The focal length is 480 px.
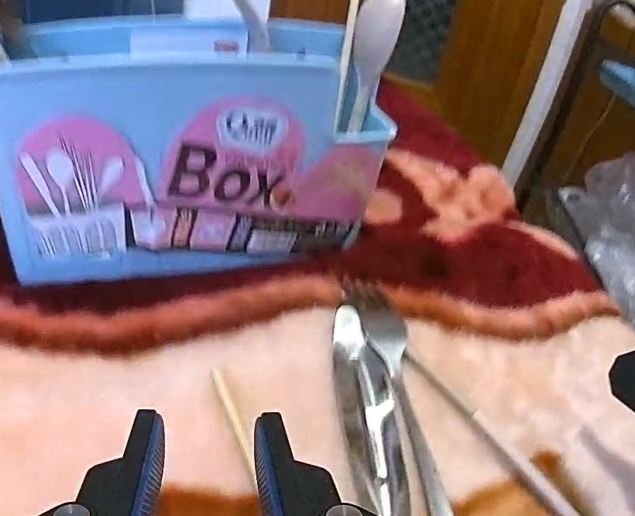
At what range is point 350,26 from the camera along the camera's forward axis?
9.43 inches

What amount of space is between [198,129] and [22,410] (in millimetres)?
129

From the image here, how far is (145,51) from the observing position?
8.06 inches

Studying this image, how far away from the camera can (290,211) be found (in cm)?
23.0

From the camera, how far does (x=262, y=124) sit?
190mm

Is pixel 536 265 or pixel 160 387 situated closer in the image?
pixel 160 387

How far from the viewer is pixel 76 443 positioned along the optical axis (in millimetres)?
145

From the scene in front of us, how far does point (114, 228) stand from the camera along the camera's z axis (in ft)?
0.635

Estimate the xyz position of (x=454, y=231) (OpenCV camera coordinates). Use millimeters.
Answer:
(88, -18, 298)

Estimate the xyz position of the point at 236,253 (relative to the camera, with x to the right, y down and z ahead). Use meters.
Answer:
(-0.039, -0.002, 0.231)

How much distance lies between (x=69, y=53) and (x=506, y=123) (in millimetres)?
1504

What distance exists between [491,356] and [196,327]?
148mm

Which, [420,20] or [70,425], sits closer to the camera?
[70,425]

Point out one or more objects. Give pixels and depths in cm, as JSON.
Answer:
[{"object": "box", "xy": [178, 159], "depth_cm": 18.4}]

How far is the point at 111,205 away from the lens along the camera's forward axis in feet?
0.608

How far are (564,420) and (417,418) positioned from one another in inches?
3.48

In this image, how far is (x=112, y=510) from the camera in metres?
0.071

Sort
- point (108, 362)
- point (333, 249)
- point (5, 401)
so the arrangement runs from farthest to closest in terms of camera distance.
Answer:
point (333, 249)
point (108, 362)
point (5, 401)
